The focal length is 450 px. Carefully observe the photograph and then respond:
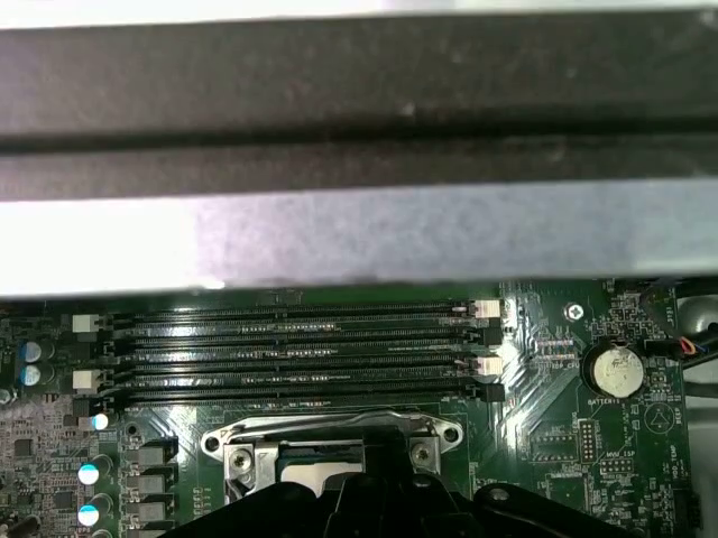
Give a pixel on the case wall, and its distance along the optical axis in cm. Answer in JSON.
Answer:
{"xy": [359, 147], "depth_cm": 3.1}

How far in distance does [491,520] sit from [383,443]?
2.04 inches

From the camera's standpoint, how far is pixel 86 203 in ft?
0.099

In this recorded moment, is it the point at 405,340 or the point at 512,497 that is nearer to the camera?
the point at 512,497

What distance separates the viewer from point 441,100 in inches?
1.16

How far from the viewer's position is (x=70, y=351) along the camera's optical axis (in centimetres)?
17.6

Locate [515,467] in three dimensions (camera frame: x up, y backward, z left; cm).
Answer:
(-7.7, -17.5, -6.2)

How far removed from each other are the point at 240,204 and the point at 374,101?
11mm

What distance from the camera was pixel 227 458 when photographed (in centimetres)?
16.8

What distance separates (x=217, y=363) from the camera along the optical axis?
0.574ft

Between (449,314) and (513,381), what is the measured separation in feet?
0.125

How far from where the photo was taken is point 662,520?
17.5 cm

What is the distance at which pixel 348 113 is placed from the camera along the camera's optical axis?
2.9 cm

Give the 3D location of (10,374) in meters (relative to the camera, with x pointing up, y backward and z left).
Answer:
(-0.040, -0.175, 0.139)

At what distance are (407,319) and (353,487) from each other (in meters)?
0.081

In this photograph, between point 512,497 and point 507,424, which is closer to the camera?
point 512,497

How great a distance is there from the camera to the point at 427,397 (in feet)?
0.575
